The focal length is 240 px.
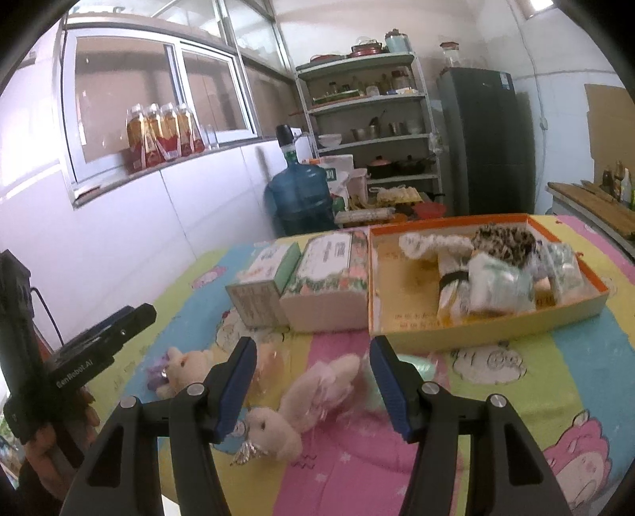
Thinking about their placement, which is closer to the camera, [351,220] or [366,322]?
[366,322]

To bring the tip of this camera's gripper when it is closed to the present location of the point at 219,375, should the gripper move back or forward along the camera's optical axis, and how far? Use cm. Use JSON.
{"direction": "back", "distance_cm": 4.5}

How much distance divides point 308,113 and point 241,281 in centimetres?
186.3

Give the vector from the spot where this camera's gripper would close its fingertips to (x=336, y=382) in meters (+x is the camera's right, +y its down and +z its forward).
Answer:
(0.013, 0.033, 0.023)

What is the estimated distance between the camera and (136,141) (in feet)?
1.302

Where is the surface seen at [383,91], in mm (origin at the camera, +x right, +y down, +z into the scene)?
(587, -1612, 1585)

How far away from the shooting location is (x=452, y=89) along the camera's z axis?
1.153 metres

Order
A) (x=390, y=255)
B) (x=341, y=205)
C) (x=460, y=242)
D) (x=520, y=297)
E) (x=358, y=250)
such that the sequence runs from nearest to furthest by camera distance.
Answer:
(x=520, y=297) < (x=460, y=242) < (x=358, y=250) < (x=390, y=255) < (x=341, y=205)

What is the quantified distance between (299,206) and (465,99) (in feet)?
4.854

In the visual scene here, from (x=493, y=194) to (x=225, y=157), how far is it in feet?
6.103

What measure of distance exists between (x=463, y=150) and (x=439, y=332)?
185.0 cm

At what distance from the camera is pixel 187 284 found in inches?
18.12

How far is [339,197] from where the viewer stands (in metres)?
1.303

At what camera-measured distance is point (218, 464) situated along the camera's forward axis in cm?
14.4

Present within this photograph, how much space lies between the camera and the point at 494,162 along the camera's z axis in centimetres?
131.1

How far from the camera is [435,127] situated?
1430 mm

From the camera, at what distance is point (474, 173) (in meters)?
1.410

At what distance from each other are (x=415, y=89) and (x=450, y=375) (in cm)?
226.3

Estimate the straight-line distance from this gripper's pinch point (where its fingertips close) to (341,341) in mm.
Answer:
112

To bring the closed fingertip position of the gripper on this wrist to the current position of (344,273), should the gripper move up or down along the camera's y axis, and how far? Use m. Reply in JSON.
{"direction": "up", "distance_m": 0.041}

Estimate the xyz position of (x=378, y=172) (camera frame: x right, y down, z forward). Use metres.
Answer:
(0.520, -0.871, 1.826)

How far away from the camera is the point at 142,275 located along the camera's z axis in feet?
1.416

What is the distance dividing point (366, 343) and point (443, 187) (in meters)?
2.180

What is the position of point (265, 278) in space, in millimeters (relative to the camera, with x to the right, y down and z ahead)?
(-51, 0, 246)

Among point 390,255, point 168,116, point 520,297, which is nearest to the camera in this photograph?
point 520,297

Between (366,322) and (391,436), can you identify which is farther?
(366,322)

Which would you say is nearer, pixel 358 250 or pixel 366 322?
pixel 366 322
